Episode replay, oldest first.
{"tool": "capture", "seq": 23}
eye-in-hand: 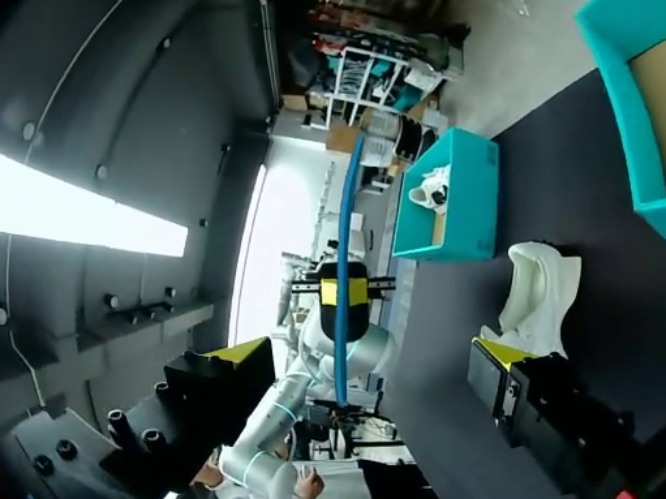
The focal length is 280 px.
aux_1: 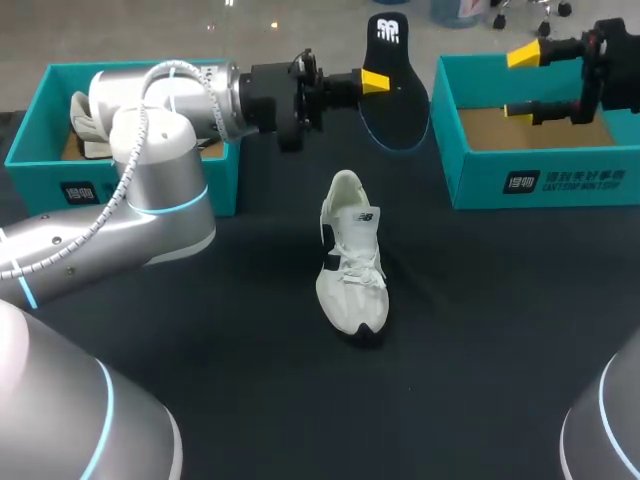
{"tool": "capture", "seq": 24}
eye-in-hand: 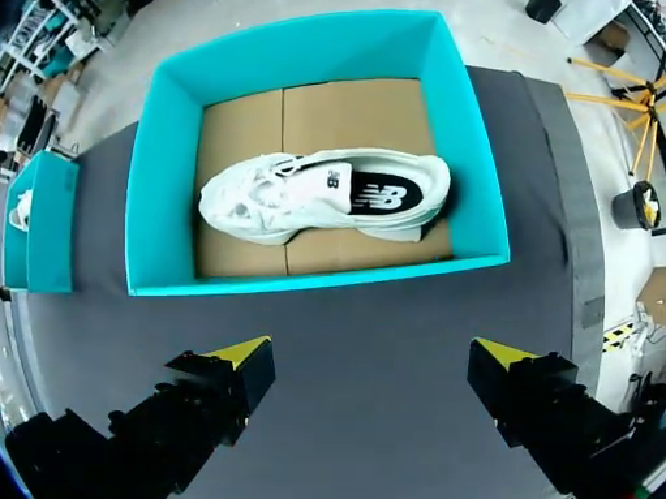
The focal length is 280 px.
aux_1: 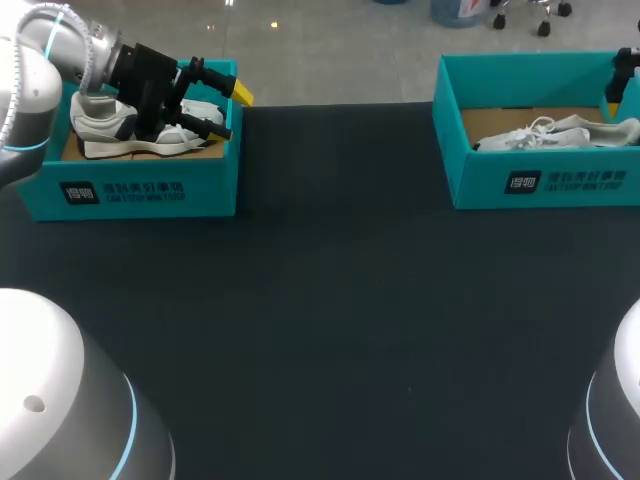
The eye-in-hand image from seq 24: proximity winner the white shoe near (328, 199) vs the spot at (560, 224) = the white shoe near (328, 199)
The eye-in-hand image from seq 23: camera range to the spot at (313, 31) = 2.4 m
